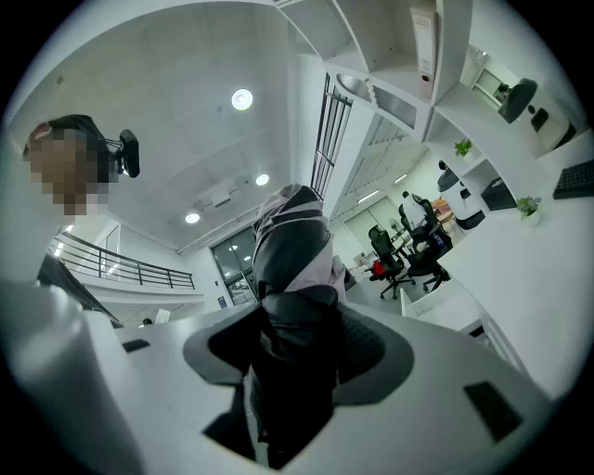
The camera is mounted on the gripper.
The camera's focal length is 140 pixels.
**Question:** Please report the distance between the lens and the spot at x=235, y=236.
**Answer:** 19.2 feet.

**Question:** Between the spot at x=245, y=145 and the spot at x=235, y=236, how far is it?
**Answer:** 12.1 feet.

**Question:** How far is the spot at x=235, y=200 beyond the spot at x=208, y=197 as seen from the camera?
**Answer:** 2.5 feet.

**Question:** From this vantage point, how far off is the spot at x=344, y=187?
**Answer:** 11.0 feet.

